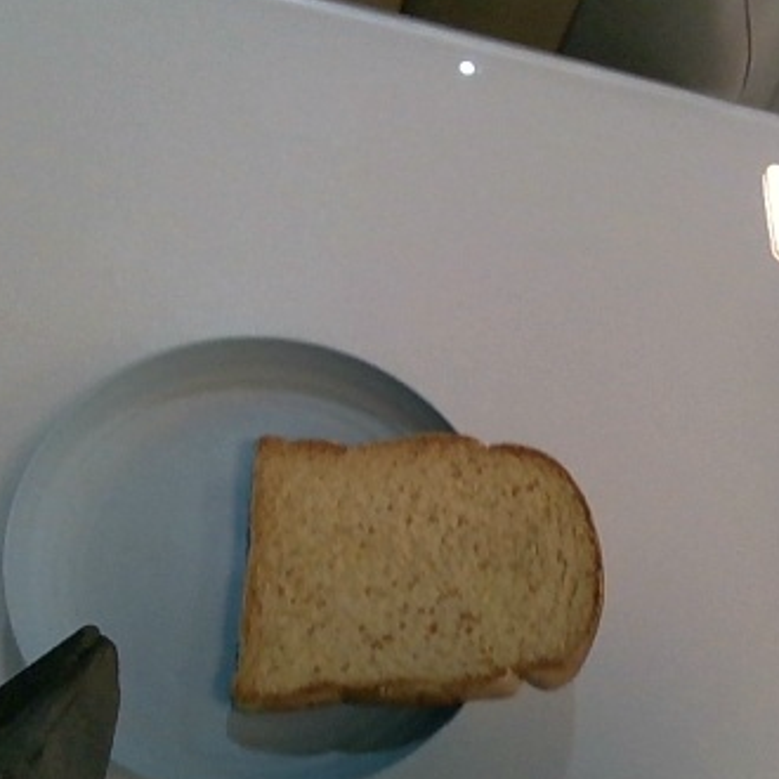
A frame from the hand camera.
- Which way is the plate located at (128, 506) from the fingertips, left or right, and how far?
- About 12.7 centimetres left, I think.
- What advance is still needed to bring the fingertips level with the plate located at (128, 506)?
- It's 25.5 centimetres.
